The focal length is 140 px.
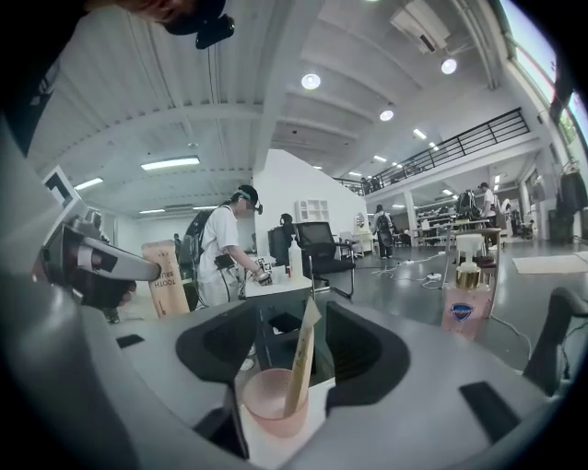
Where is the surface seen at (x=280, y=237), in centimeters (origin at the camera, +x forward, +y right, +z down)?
(242.0, -23.5, 4.0)

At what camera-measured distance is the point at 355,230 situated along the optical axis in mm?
4420

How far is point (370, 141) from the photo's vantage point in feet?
17.536

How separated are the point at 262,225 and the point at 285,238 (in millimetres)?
1118

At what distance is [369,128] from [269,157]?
5291 mm

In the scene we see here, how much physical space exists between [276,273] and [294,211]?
2.701 meters

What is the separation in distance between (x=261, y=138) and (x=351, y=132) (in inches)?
233.34

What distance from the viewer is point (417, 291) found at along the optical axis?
1.268 m

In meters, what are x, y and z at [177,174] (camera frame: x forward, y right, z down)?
(2.722, -2.944, -1.516)

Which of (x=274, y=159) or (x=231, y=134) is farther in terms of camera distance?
(x=274, y=159)

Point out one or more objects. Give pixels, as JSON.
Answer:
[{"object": "brown paper pack", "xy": [299, 367]}, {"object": "cup", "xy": [268, 404]}]

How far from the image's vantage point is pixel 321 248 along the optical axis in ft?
5.916

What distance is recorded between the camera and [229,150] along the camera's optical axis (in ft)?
7.767

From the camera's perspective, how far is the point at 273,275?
3.758 ft

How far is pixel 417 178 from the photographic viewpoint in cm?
384.6

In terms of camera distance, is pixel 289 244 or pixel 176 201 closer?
pixel 289 244

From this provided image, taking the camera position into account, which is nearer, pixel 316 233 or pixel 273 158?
pixel 316 233

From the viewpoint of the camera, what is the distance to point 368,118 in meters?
4.430
